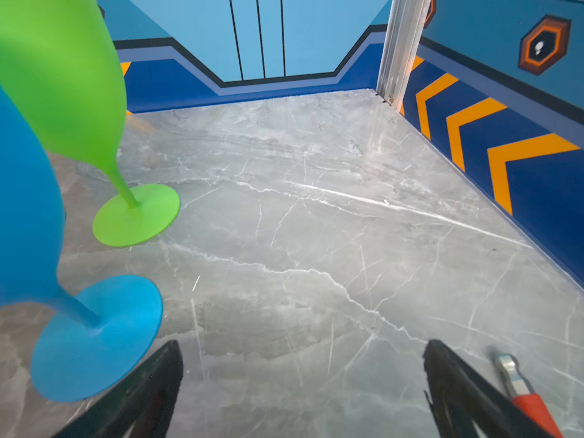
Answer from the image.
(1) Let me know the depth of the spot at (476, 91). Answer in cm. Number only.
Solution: 30.0
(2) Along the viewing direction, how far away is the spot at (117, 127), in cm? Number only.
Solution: 17.5
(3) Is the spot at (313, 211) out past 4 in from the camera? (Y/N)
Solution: Y.
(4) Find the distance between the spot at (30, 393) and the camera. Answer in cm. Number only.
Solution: 15.1
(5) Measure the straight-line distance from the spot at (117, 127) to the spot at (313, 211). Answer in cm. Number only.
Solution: 16.3
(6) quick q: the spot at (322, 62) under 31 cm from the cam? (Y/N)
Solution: N.
